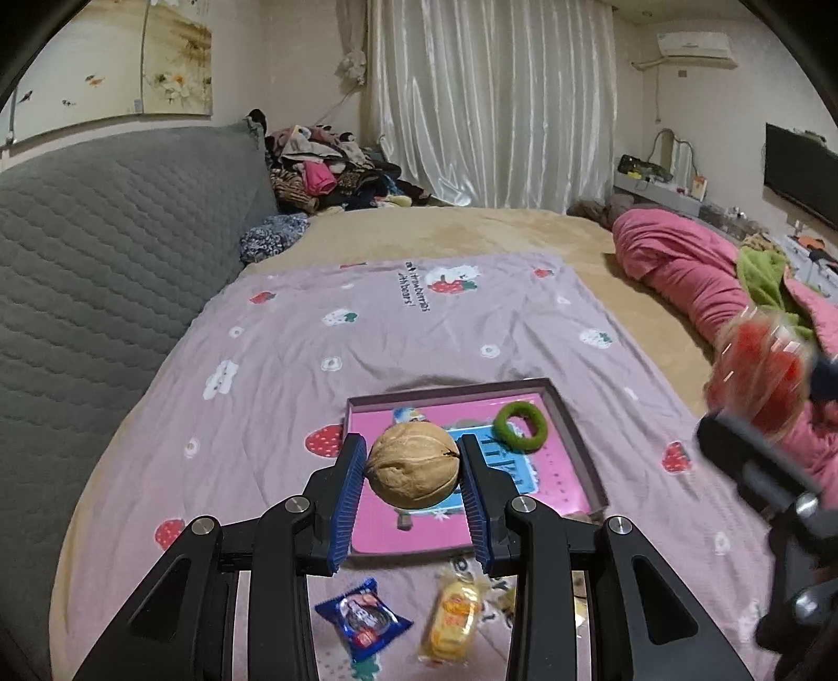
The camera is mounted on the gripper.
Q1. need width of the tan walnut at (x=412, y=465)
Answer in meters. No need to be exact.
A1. Around 0.03 m

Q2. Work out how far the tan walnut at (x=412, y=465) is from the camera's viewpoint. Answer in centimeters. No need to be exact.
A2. Around 10 cm

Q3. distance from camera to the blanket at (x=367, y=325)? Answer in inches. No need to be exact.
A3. Around 25 in

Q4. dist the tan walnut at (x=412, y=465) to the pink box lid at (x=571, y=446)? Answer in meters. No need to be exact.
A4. Around 0.37 m

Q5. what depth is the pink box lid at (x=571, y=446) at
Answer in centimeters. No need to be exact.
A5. Around 40 cm

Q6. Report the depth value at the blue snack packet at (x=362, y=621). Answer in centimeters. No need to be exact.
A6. Around 23 cm

